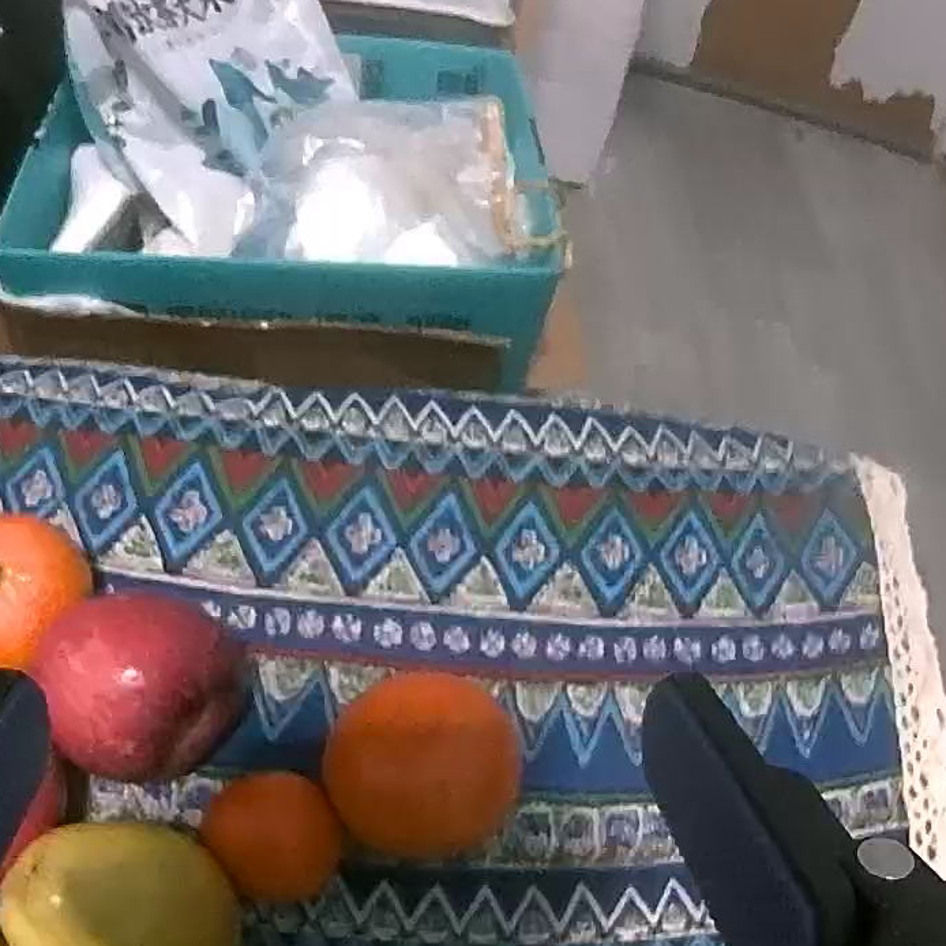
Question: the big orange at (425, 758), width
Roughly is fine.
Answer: Close to 0.06 m.

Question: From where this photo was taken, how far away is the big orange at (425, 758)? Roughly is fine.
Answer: The big orange at (425, 758) sits about 0.26 m away.

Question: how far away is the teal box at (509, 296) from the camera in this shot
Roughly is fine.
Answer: 0.49 m from the camera.

